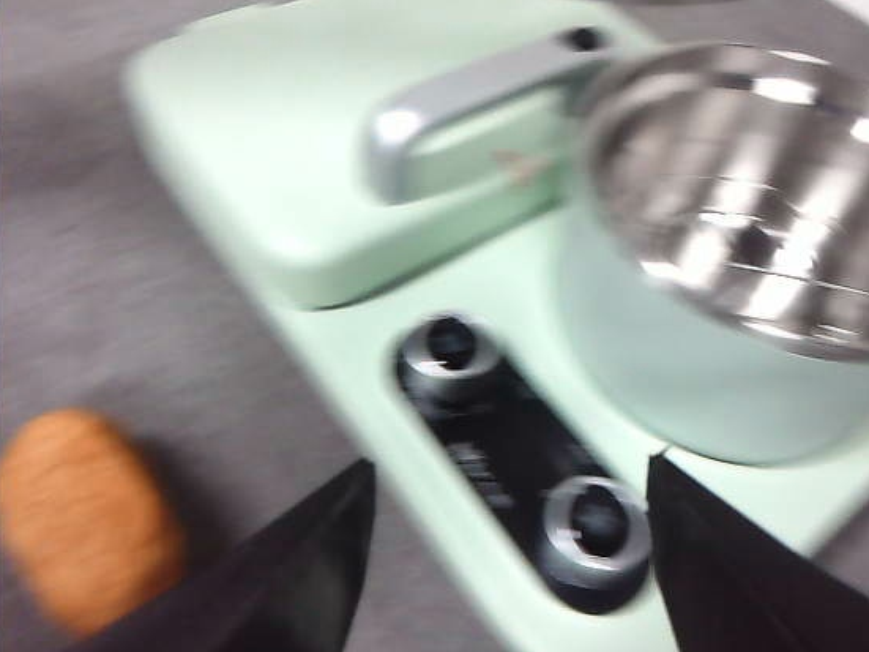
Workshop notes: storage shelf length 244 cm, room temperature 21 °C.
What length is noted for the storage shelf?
244 cm
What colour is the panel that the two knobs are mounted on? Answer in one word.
Black
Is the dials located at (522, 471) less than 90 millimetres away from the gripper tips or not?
No
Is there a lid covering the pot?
No, the pot is open at the top.
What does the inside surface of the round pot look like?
It is shiny, reflective metal with bright streaks of light.
